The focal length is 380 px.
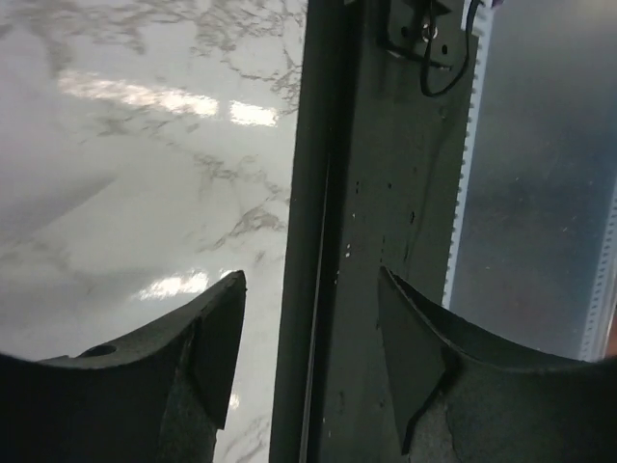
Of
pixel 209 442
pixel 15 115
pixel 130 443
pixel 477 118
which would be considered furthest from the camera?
pixel 477 118

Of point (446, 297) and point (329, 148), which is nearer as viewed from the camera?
point (329, 148)

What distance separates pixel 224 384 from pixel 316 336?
0.132 m

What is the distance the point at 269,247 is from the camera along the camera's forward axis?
212 mm

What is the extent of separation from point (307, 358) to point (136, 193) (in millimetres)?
146

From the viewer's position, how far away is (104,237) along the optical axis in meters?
0.162

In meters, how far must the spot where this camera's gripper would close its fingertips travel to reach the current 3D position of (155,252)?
0.078

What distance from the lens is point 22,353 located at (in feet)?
0.500

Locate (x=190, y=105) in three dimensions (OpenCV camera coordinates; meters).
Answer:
(-0.057, -0.058, 0.173)

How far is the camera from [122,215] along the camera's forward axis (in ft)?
0.541

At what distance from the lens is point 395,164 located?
0.252 meters

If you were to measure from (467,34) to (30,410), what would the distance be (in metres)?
0.306

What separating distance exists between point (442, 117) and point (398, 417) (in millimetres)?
217

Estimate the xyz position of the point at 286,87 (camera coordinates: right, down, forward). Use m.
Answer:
(-0.014, -0.077, 0.200)

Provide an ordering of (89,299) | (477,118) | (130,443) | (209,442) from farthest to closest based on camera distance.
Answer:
1. (477,118)
2. (89,299)
3. (209,442)
4. (130,443)

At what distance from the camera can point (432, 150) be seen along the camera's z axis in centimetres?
26.8

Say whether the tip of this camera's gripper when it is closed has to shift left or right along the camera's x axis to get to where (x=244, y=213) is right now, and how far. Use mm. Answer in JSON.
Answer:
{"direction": "left", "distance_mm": 35}

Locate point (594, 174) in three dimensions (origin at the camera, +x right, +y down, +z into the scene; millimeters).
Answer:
(335, -70, 446)

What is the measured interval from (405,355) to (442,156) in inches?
8.06

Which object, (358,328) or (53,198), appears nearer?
(53,198)

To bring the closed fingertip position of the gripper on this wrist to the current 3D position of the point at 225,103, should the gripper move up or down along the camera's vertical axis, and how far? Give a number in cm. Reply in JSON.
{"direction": "up", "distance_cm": 8.1}

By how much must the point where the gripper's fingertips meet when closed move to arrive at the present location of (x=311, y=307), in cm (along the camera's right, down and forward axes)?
(0.0, 2.8, 8.9)

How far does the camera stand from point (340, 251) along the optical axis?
0.240 meters

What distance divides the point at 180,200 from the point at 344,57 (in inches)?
4.91

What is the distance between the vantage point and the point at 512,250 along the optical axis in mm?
364

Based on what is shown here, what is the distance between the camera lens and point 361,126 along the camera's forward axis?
23.0cm

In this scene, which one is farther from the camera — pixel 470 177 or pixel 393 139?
pixel 470 177
